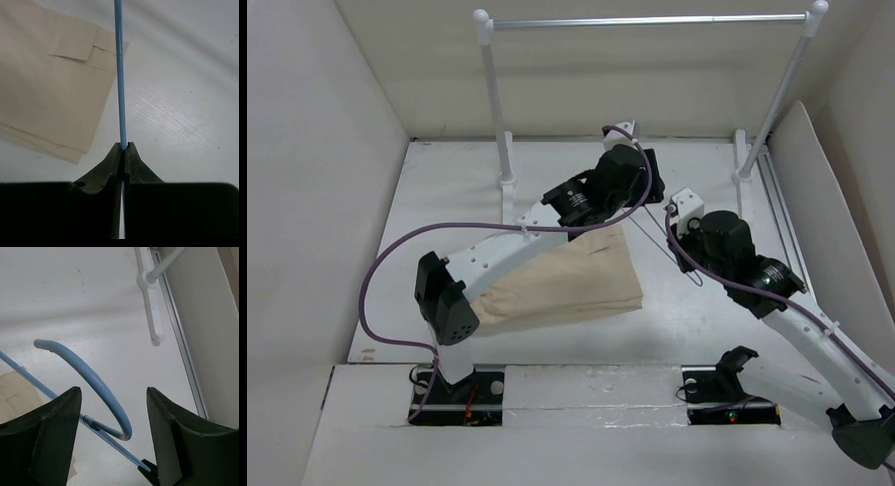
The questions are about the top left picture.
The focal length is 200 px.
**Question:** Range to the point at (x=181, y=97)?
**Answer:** About 15.0 inches.

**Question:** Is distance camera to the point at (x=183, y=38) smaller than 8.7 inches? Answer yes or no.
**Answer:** No.

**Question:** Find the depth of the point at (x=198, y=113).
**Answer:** About 14.9 inches.

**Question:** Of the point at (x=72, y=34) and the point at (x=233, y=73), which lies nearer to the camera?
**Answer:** The point at (x=72, y=34).

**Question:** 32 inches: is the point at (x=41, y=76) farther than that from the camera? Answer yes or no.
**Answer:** No.

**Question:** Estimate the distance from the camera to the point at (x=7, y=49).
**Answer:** About 13.1 inches.

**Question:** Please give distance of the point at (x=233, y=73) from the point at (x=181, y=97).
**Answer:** About 5.2 inches.

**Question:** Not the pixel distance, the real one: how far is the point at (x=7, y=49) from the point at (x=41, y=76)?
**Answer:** About 2.8 inches.

